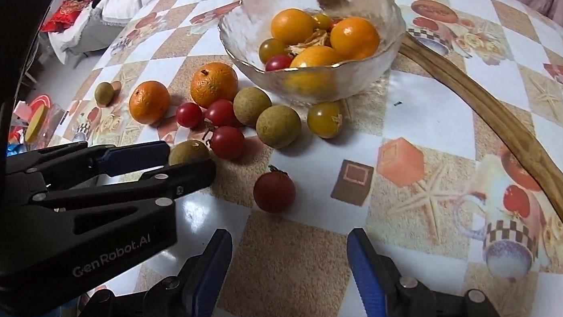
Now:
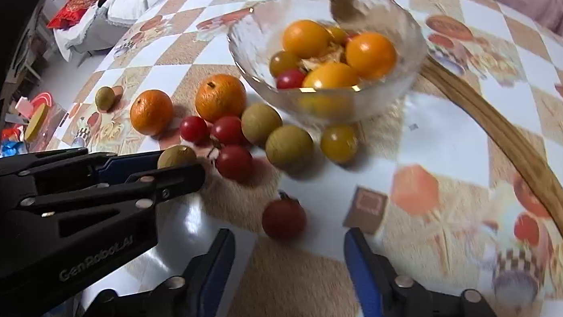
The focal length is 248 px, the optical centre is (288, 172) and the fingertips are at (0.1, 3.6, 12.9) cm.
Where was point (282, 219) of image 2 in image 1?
[273, 192]
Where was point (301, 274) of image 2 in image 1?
[292, 245]
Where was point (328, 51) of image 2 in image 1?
[313, 36]
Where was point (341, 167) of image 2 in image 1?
[328, 142]
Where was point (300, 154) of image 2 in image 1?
[287, 131]
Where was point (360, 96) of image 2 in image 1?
[342, 74]
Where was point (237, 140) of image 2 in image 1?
[230, 122]
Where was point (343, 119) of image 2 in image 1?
[328, 97]
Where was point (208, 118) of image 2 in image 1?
[202, 103]
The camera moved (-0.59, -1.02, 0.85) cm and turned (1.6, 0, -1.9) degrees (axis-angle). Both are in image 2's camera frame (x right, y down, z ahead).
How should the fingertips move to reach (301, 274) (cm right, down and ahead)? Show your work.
Match in image 1: (292, 245)
Lens distortion: too large to triangulate
Depth by eye ≈ 12.3 cm
Right of the camera ≈ 0.7 cm
Down from the camera ≈ 5.4 cm
Offset = (right, down, depth) - fingertips = (0.7, 5.4, 12.3) - (0.1, 3.6, 12.9) = (0.6, 1.8, -0.6) cm
Is that point where the fingertips would close? maybe
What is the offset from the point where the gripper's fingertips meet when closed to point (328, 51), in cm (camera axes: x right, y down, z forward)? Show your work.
Match in image 1: (313, 36)
Lens distortion: large, but it has little effect on this depth
Corrected for the turn = (313, 36) rotated by (-1.6, 0, 1.9) degrees = (317, 46)
Disparity in x = 317 - 328 = -11 px
Pixels from centre = 317 - 288 = 29 px
Depth = (focal length × move right - pixels from centre × move ahead) / disparity = (248 × (-0.59) - 29 × 0.85) / (-11) = (-146.32 - 24.65) / (-11) = -170.97 / (-11) = 15.5 cm
Right of the camera ≈ 2.7 cm
Down from the camera ≈ -8.3 cm
Offset = (right, down, depth) - fingertips = (2.7, -8.3, 15.5) - (0.1, 3.6, 12.9) = (2.6, -11.9, 2.6) cm
Is that point where the fingertips would close? no
